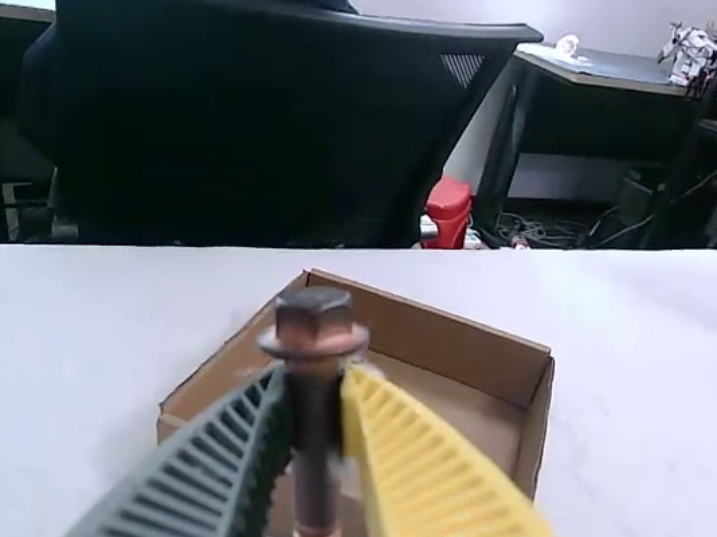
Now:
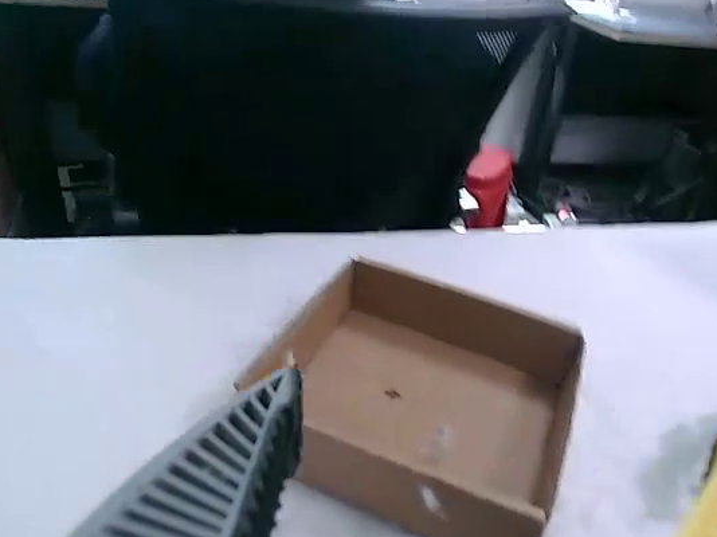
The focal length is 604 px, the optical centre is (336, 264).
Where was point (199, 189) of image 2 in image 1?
[147, 201]
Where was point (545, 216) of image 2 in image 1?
[502, 248]
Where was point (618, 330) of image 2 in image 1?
[584, 354]
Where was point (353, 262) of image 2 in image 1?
[306, 274]
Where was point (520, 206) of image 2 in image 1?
[477, 237]
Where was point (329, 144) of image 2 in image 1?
[288, 158]
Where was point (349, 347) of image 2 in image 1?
hidden
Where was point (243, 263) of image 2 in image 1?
[189, 275]
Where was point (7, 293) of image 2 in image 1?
out of view
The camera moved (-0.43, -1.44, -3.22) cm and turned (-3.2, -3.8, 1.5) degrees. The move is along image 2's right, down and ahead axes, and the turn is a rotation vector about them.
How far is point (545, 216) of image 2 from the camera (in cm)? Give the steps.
Same point in image 1: (502, 248)
Lens distortion: small
Corrected for the turn = (502, 248) rotated by (3.2, 3.8, -1.5) degrees = (546, 208)
Disparity in y = 208 − 216 = -8 px, too small to triangulate
Estimated depth ≈ 187.2 cm
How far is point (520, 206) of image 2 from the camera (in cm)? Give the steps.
Same point in image 1: (477, 237)
Lens distortion: small
Corrected for the turn = (477, 237) rotated by (3.2, 3.8, -1.5) degrees = (519, 198)
Disparity in y = 198 − 206 = -8 px, too small to triangulate
Estimated depth ≈ 189.3 cm
